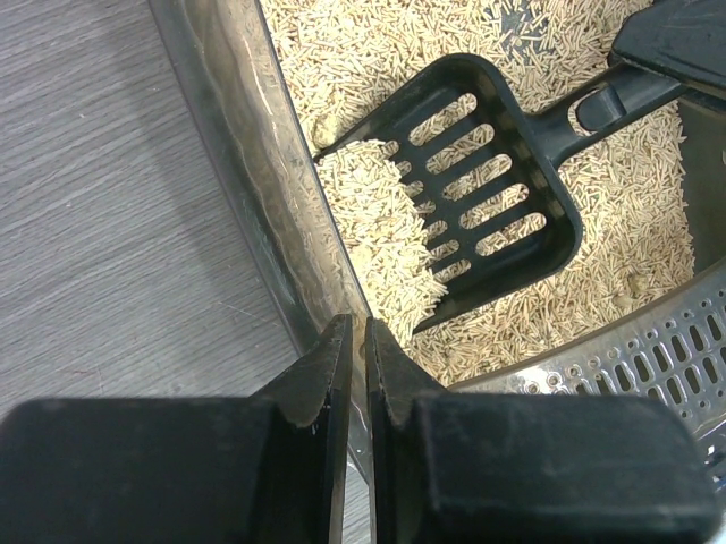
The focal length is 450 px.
deeper object, the point at (342, 254) vs the point at (397, 92): the point at (397, 92)
deeper object, the point at (466, 296) vs the point at (272, 261): the point at (466, 296)
deeper object, the point at (512, 30) vs the point at (38, 204): the point at (512, 30)
